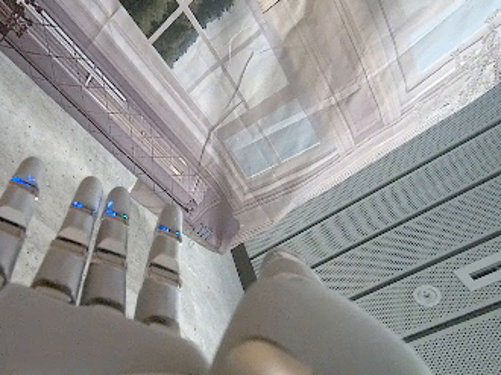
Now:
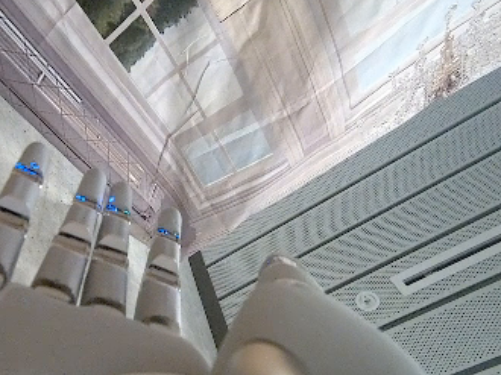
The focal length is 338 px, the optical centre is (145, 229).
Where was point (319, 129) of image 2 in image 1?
[371, 115]
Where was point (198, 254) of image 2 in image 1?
[240, 246]
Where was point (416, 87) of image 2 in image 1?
[485, 64]
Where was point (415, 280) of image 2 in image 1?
[484, 273]
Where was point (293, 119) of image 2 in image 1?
[343, 106]
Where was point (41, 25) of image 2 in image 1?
[89, 29]
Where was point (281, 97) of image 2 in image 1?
[329, 84]
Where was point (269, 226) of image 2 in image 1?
[319, 216]
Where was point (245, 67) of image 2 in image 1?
[290, 56]
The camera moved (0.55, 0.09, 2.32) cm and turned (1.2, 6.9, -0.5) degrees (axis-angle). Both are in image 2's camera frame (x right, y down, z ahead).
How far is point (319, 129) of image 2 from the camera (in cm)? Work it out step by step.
In image 1: (371, 115)
Lens distortion: small, but non-square pixels can throw off triangulation
Depth: about 70.6 cm
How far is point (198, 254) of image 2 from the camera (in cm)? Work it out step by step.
In image 1: (240, 246)
Lens distortion: small
Without the rotation = (240, 246) rotated by (-1.2, -6.9, 0.5) degrees = (197, 253)
Parallax in x = 197 - 198 = -1 px, too small to triangulate
Depth: about 176.9 cm
